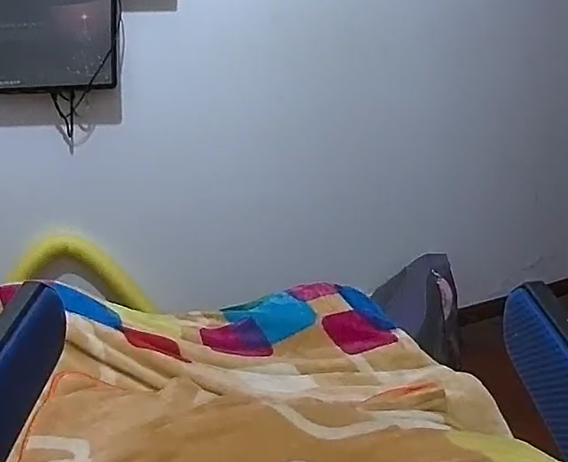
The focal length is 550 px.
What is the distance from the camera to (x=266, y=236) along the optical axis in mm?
1707

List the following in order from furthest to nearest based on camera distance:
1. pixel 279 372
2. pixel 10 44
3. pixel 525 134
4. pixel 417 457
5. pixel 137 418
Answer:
pixel 525 134 > pixel 10 44 > pixel 279 372 > pixel 137 418 > pixel 417 457

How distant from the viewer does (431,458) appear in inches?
20.95

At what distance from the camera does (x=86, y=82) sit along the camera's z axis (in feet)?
4.466

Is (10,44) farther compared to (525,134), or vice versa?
(525,134)

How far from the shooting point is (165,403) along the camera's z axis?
645mm

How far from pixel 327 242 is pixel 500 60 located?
0.920 metres

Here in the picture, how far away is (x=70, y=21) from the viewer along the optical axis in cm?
130.2

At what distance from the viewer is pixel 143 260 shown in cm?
160.9

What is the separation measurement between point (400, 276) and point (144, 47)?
1064 millimetres

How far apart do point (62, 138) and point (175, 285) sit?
1.819 feet

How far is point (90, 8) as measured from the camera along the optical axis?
1.311 metres

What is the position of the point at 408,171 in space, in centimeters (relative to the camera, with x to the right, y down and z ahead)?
(42.3, -19.5, 180.8)

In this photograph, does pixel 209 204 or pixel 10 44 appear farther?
pixel 209 204

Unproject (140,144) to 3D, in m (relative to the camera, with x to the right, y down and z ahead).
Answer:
(-0.414, -0.243, 1.521)

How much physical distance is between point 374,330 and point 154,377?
1.305 feet

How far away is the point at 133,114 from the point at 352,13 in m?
0.748

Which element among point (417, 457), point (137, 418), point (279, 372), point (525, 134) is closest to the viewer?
point (417, 457)

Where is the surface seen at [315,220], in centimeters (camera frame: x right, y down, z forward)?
(10.2, -3.4, 174.5)

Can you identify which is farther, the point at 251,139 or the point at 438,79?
the point at 438,79

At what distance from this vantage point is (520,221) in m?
2.033

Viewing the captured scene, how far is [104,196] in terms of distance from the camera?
5.005 feet

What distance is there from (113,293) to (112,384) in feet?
2.877
